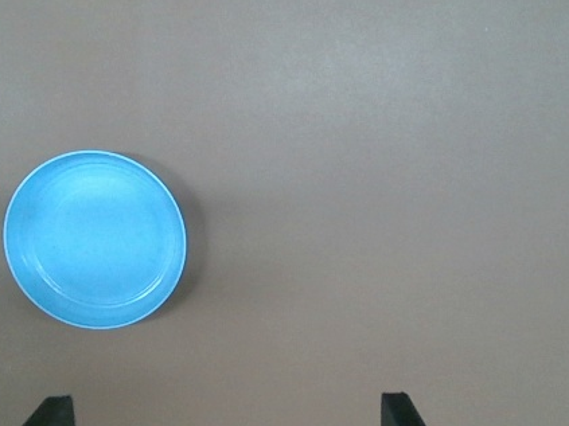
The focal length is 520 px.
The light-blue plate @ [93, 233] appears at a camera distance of 571 mm.
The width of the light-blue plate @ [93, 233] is 197 mm.
